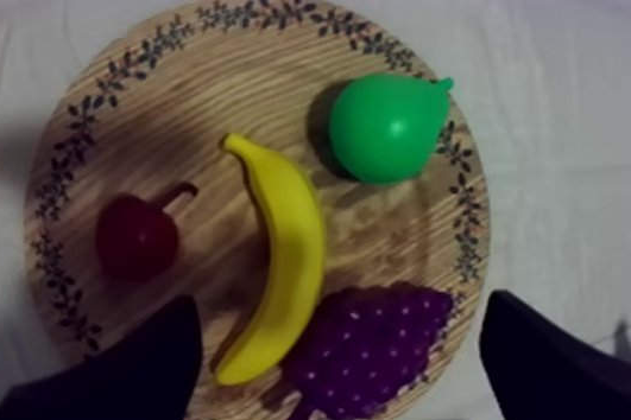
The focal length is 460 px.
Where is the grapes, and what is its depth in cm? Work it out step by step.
Position in the image: (371, 349)
Opposite edges: (283, 362), (431, 348)
Span in pixels = sqrt((431 - 283)^2 + (362 - 348)^2) = 149 px
Actual span ≈ 9.5 cm
Depth = focal length * actual span / span in pixels = 460 * 9.5 / 149 = 29.3 cm
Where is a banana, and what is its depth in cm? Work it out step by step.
Position in the image: (282, 266)
Opposite edges: (267, 369), (274, 152)
Span in pixels = sqrt((274 - 267)^2 + (369 - 152)^2) = 217 px
Actual span ≈ 13.5 cm
Depth = focal length * actual span / span in pixels = 460 * 13.5 / 217 = 28.6 cm
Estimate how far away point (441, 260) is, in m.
0.332
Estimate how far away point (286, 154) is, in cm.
30.1
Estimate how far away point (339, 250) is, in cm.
31.6
